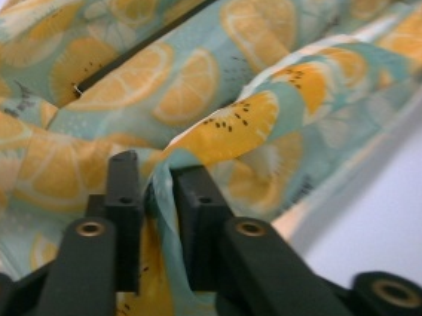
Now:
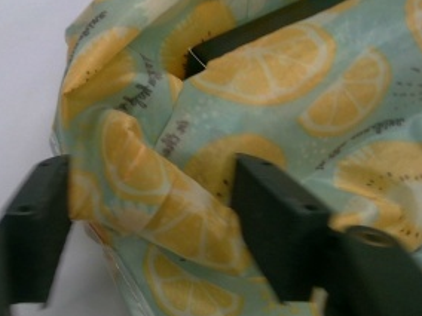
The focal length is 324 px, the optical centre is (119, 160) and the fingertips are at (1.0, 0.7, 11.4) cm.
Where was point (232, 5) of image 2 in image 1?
[108, 40]
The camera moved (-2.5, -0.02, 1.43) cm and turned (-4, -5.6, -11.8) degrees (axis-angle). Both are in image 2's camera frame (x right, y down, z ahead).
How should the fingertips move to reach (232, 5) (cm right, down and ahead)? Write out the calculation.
Match in image 1: (108, 40)
Lens distortion: small
Corrected for the turn = (108, 40) rotated by (4, 5.6, 11.8) degrees = (168, 17)
Disparity in x = 168 - 232 = -64 px
Pixels from centre = 168 - 119 = 49 px
Depth = (focal length * move right - pixels from centre * move ahead) / disparity = (324 * (-2.5) - 49 * 1.43) / (-64) = (-810 - 70.07) / (-64) = -880.07 / (-64) = 13.8 cm
Right of the camera = (x - centre x) * depth / focal length = (232 - 119) * 13.8 / 324 = 4.8 cm
Down from the camera = (y - centre y) * depth / focal length = (5 - 160) * 13.8 / 324 = -6.6 cm
Offset = (right, down, depth) - fingertips = (4.8, -6.6, 13.8) - (1.0, 0.7, 11.4) = (3.8, -7.3, 2.4) cm
Between the fingers? no
